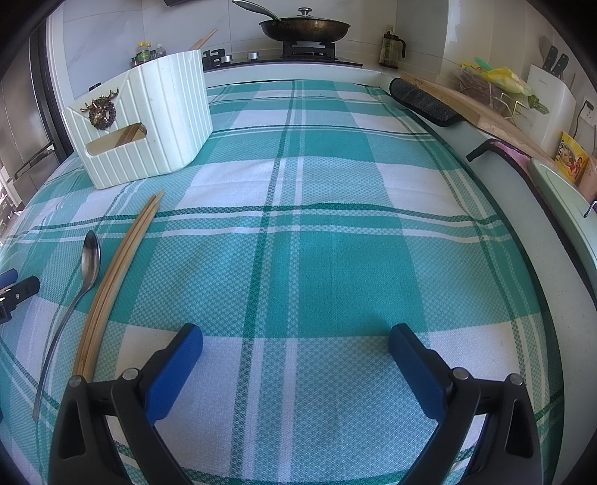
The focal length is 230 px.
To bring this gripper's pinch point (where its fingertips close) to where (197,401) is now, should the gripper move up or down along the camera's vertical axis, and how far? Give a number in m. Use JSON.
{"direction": "down", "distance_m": 0.033}

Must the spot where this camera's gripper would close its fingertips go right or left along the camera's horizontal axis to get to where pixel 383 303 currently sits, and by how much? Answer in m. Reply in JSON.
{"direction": "right", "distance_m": 0.048}

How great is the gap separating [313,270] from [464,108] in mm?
282

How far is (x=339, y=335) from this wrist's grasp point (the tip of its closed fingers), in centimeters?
2.9

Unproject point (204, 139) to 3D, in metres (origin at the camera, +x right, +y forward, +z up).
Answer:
(-0.110, 0.239, 0.145)

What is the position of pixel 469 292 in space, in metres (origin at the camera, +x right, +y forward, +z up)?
(0.116, 0.119, -0.023)

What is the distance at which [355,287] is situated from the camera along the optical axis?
0.414 feet

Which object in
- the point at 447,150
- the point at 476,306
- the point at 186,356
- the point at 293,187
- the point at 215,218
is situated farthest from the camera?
the point at 447,150

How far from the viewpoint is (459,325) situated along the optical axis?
0.106 m

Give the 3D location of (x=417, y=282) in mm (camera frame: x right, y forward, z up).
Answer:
(75, 126, -15)

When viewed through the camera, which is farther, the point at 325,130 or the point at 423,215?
the point at 325,130

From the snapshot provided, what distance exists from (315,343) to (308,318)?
0.046 ft

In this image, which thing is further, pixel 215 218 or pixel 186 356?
pixel 215 218

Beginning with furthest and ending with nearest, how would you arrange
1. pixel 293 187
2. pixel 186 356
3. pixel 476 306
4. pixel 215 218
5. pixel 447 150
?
pixel 447 150, pixel 293 187, pixel 215 218, pixel 476 306, pixel 186 356

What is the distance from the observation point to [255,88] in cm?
42.8

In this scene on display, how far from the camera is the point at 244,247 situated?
14.5 centimetres

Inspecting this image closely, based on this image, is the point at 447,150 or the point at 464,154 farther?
the point at 447,150

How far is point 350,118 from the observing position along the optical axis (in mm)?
291

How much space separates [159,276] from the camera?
131mm

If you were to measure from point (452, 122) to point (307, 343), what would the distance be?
0.998 feet

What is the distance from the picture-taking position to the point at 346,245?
0.145 meters

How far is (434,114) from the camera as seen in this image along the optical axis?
0.761 feet

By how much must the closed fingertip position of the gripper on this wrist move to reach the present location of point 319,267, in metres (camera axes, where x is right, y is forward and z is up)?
(0.013, 0.006, 0.031)

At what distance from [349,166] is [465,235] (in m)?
0.122

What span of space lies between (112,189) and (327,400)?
0.294m

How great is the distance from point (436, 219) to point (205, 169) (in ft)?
0.711

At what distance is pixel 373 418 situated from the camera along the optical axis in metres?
0.083
